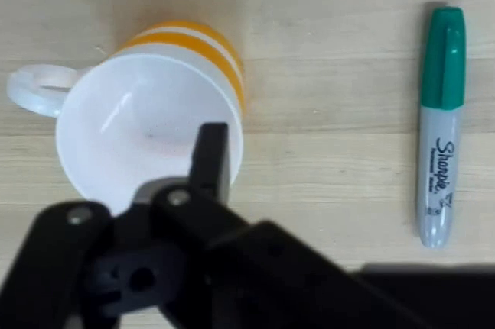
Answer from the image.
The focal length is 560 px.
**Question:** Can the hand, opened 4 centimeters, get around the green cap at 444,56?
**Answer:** yes

